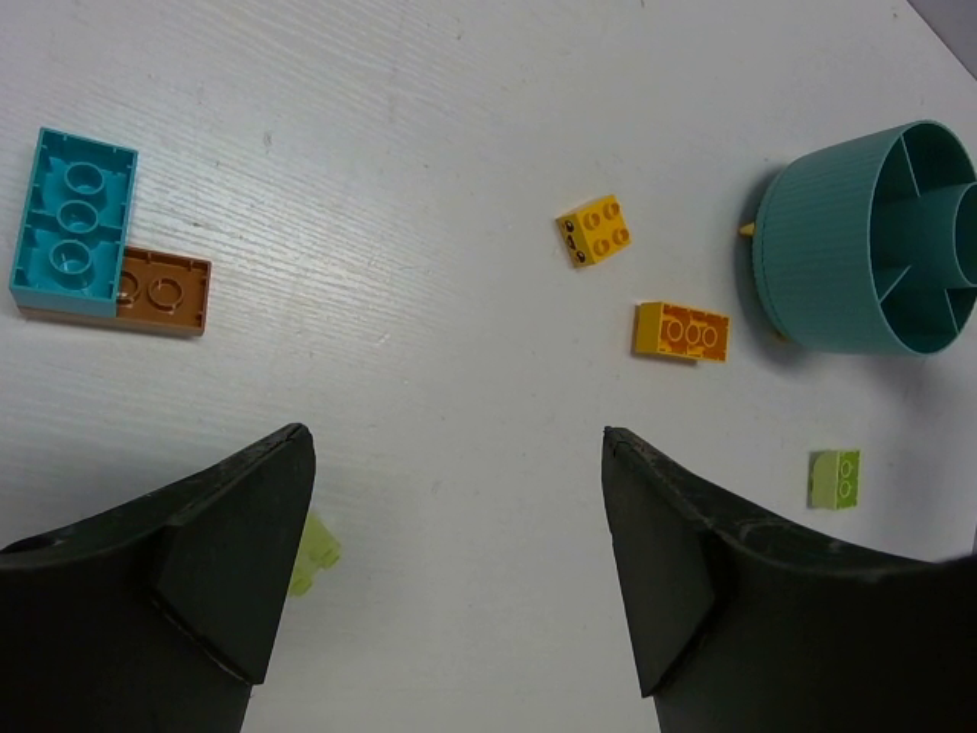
If the arm reached for the image centre instead of the cyan lego at (80, 197), which way would it be off from the cyan lego at (80, 197), right or left?
Right

Which would a vertical shutter slit moving right-to-left across the frame expose first, the cyan lego at (80, 197) or the yellow lego at (596, 232)?
The yellow lego

